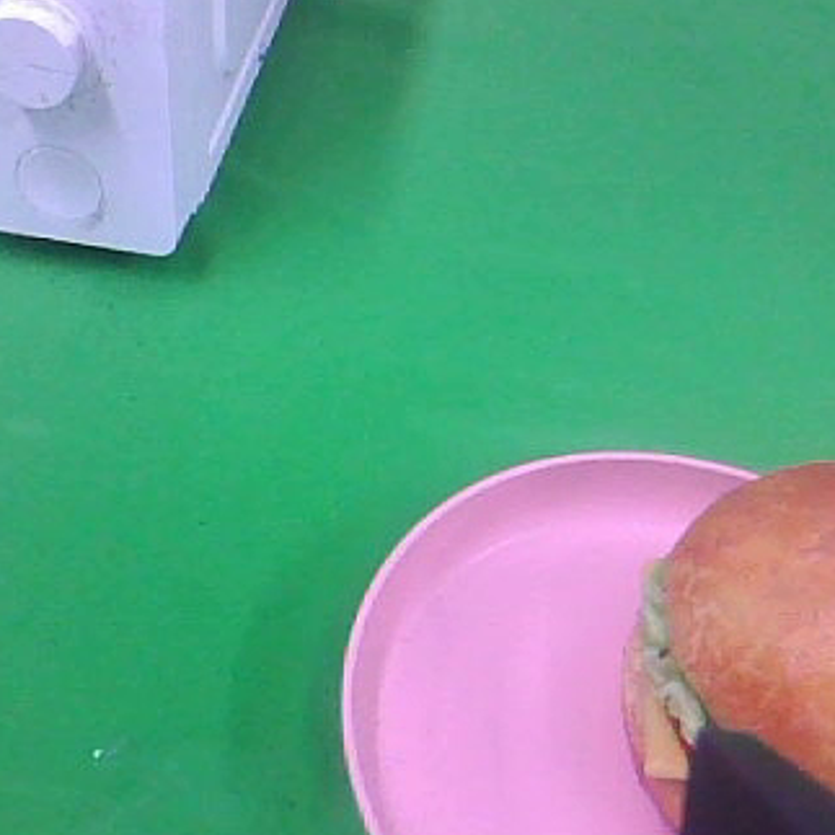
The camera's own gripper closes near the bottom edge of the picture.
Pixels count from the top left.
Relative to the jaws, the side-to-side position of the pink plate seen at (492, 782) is 5 cm to the right.
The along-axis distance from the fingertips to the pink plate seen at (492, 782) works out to 22 cm.
